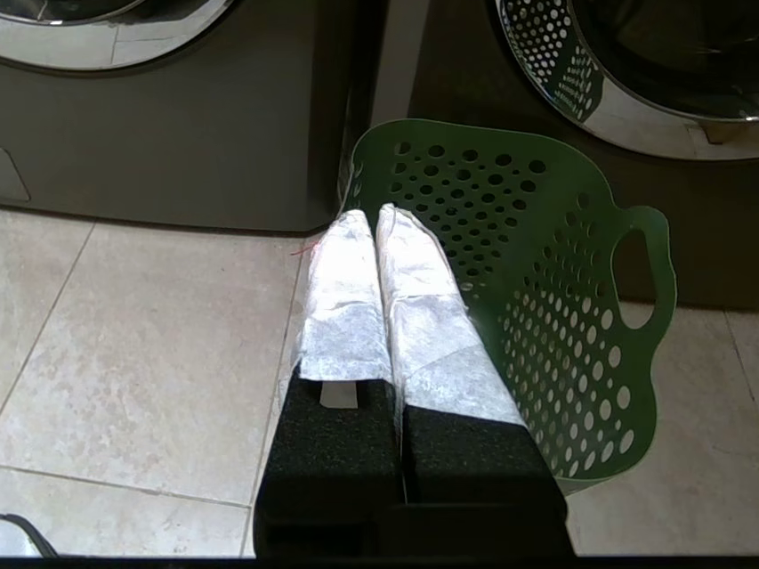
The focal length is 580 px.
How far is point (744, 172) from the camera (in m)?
0.672
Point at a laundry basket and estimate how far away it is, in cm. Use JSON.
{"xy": [507, 193], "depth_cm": 71.0}
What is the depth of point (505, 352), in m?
0.798
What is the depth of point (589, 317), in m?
0.592
